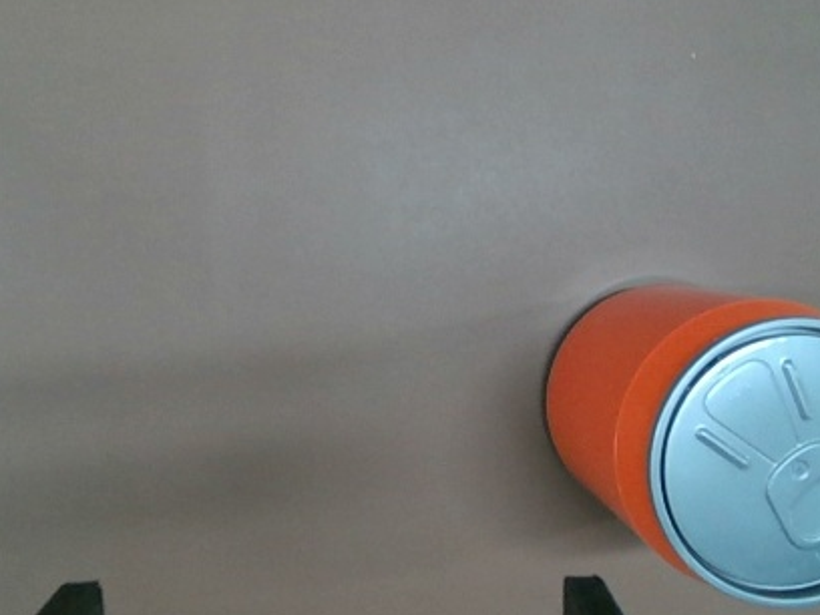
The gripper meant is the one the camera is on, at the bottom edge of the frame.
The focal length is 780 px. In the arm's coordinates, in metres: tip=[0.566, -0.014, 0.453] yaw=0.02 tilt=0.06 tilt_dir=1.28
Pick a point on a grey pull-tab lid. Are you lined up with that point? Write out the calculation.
Grey pull-tab lid: pixel (794, 439)
Going straight down, the gripper lands at: (358, 346)
Gap right in the image ≈ 0.241 m
Gap up in the image ≈ -0.032 m
Image right, in the arm's axes = (cos(yaw), sin(yaw)) = (cos(0.02), sin(0.02)) = (1.000, 0.020)
Image up, in the arm's axes = (-sin(yaw), cos(yaw)) = (-0.020, 1.000)
Move = gap right × image right + gap up × image up = 0.241 × (1.000, 0.020) + (-0.032) × (-0.020, 1.000) = (0.242, -0.027) m
Target = tip + move = (0.566, -0.014) + (0.242, -0.027) = (0.808, -0.041) m
Length of the move = √(0.242² + (-0.027)²) = 0.244 m
Lined up (within 0.02 m)? 0.244 ≥ 0.02, so no
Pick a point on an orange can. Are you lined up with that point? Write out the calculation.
Orange can: pixel (754, 435)
Going straight down, the gripper lands at: (358, 346)
Gap right in the image ≈ 0.219 m
Gap up in the image ≈ -0.029 m
Image right, in the arm's axes = (cos(yaw), sin(yaw)) = (cos(0.02), sin(0.02)) = (1.000, 0.020)
Image up, in the arm's axes = (-sin(yaw), cos(yaw)) = (-0.020, 1.000)
Move = gap right × image right + gap up × image up = 0.219 × (1.000, 0.020) + (-0.029) × (-0.020, 1.000) = (0.220, -0.025) m
Target = tip + move = (0.566, -0.014) + (0.220, -0.025) = (0.786, -0.039) m
Length of the move = √(0.220² + (-0.025)²) = 0.221 m
Lined up (within 0.02 m)? 0.221 ≥ 0.02, so no
